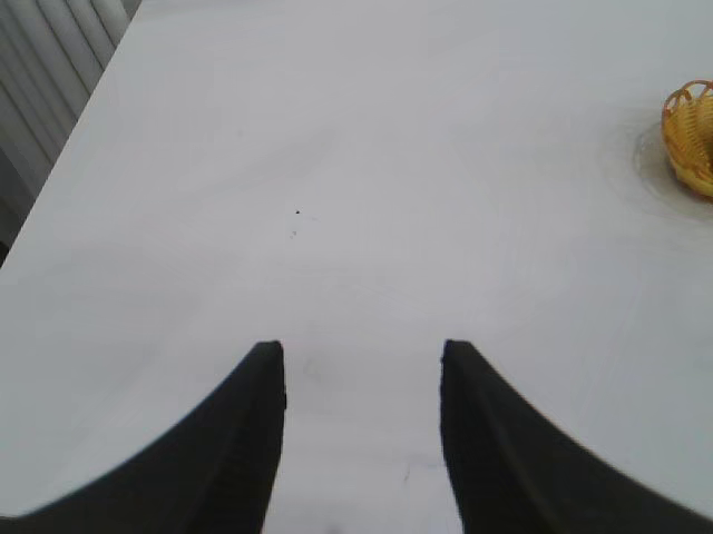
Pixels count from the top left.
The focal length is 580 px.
**Question:** What is the depth value of the point at x=114, y=80? Report lengths in centimeters. Number only.
**Answer:** 53.2

**Question:** Which object, the point at x=344, y=465 or the point at x=584, y=269, has more distance to the camera?
**Answer:** point at x=584, y=269

**Question:** Need the camera-distance difference: the point at x=371, y=81 minus the point at x=464, y=365. Report lengths in centimeters. Number only.
**Answer:** 42.5

**Question:** What's the range from the camera to the point at x=409, y=318? Report lengths in centimeters. Number only.
**Answer:** 38.9

**Question:** How far into the scene is the point at x=241, y=462, counting from the camera? Report lengths in centimeters. Number only.
**Answer:** 8.6

